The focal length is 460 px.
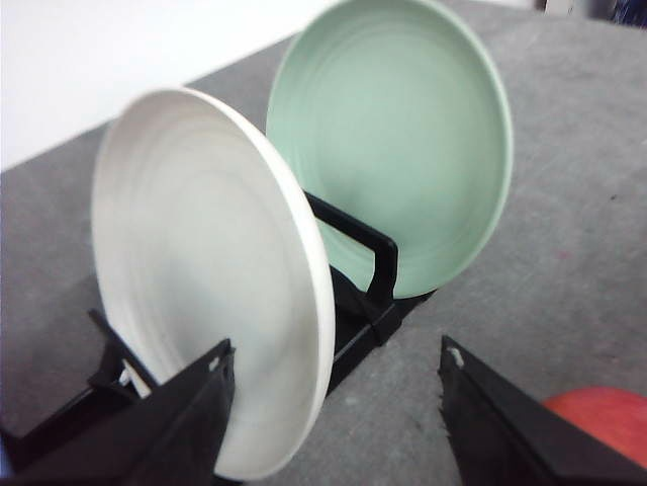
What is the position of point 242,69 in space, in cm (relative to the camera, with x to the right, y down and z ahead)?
(-13.8, -25.2, 67.2)

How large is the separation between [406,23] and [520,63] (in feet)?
1.290

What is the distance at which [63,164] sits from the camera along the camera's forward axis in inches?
20.99

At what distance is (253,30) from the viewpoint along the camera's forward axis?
698 millimetres

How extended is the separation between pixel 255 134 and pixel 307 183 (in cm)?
19.6

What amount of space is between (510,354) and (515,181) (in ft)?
0.635

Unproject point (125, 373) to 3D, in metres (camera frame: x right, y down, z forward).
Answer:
(-0.135, 0.084, 0.295)

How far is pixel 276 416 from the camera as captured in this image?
0.780 feet

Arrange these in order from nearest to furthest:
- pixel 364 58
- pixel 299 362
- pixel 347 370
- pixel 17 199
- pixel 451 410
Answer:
pixel 451 410 < pixel 299 362 < pixel 347 370 < pixel 364 58 < pixel 17 199

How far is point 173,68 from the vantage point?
24.89 inches

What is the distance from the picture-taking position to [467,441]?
0.103 m

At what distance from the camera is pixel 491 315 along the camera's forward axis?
339 millimetres

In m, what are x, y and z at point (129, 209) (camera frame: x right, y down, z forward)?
(-0.135, -0.022, 0.301)

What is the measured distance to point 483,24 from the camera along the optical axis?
0.731m

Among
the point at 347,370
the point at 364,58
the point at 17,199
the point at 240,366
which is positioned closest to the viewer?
the point at 240,366

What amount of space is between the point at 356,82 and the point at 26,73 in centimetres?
40.4

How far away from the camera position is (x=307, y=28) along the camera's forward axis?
1.105 ft

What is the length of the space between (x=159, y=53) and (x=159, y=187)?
0.407 m

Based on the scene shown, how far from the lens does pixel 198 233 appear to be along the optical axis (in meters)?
0.274

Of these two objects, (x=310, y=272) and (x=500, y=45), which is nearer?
(x=310, y=272)

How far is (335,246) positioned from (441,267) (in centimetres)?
8.9

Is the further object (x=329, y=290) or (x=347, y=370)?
(x=347, y=370)

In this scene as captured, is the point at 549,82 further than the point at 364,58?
Yes
